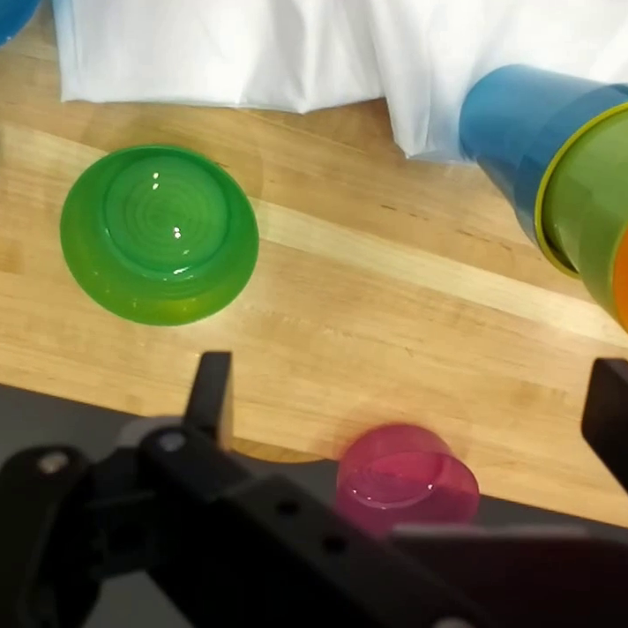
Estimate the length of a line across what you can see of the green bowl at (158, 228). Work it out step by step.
Real size ≈ 12.0 cm
Edges: (60, 235), (257, 235)
Apparent size = 257 − 60 = 197 px
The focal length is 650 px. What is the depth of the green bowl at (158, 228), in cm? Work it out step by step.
Depth = focal length × real size / apparent size = 650 × 12.0 / 197 = 39.6 cm
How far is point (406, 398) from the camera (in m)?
0.527
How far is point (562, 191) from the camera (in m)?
0.265
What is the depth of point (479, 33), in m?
0.388
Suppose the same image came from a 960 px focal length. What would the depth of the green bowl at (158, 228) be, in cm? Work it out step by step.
Depth = focal length × real size / apparent size = 960 × 12.0 / 197 = 58.5 cm
